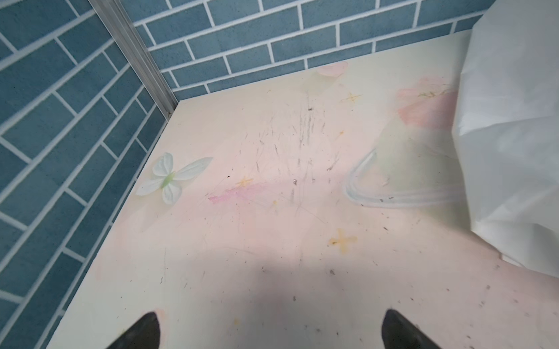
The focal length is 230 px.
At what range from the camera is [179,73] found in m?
0.45

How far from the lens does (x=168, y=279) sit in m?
0.22

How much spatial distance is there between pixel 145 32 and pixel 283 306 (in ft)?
1.53

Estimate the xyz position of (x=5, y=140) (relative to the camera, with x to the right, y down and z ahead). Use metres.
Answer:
(-0.325, -0.039, 0.255)

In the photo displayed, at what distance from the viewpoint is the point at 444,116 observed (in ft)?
0.90

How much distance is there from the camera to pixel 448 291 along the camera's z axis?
0.16m

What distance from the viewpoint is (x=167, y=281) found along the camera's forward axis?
21.8 centimetres

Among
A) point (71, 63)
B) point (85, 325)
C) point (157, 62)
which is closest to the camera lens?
point (85, 325)

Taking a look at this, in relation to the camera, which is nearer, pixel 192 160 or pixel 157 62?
pixel 192 160

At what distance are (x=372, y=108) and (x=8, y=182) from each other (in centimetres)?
45.6

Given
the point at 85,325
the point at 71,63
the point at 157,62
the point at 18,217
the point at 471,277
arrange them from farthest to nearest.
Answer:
the point at 157,62, the point at 71,63, the point at 18,217, the point at 85,325, the point at 471,277

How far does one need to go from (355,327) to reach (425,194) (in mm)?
131

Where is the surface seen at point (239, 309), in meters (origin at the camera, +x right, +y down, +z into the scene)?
(-0.034, 0.108, 0.185)

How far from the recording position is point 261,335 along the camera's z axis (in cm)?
17.0

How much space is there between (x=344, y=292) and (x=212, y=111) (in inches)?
13.93

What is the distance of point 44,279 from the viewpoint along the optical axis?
261 millimetres

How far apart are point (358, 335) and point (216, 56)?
1.457ft

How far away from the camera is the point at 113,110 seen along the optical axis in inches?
15.46

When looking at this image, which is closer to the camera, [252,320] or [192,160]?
[252,320]

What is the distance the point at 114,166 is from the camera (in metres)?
0.38

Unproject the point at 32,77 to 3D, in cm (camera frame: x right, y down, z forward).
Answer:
(-32.8, -12.1, 29.2)

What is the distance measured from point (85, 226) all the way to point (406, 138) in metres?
0.45

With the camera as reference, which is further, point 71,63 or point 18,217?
point 71,63
